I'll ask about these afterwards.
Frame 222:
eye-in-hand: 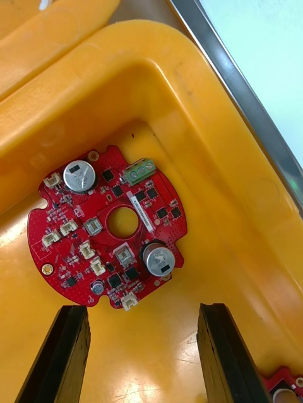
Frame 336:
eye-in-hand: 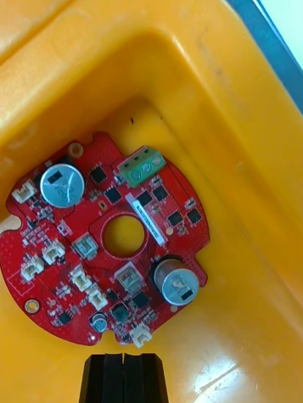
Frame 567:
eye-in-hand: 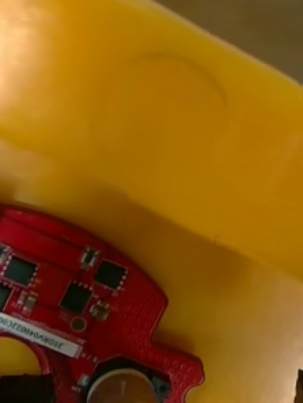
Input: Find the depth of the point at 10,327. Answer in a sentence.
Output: In camera coordinates, the point at 10,327 has a depth of 12.1 cm.
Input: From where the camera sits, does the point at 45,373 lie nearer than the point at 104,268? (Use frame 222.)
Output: Yes.
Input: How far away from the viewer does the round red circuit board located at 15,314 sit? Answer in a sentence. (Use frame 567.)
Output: The camera sees the round red circuit board located at 15,314 at a depth of 12.1 cm.
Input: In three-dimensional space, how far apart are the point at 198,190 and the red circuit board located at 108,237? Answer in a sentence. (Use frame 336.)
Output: distance from the point at 198,190 to the red circuit board located at 108,237 is roughly 4.7 cm
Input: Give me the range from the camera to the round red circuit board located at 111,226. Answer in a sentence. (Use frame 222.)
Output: The range from the camera to the round red circuit board located at 111,226 is 15.0 cm.
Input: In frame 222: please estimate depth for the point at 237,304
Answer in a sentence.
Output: The image puts the point at 237,304 at a depth of 16.5 cm.
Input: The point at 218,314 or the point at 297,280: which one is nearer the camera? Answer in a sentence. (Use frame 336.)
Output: Between the point at 218,314 and the point at 297,280, the one that comes first in depth is the point at 297,280.
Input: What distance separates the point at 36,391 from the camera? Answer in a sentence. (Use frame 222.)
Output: From the lens, the point at 36,391 is about 6.6 cm away.
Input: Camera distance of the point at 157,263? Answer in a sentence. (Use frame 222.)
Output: The point at 157,263 sits 13.5 cm from the camera.
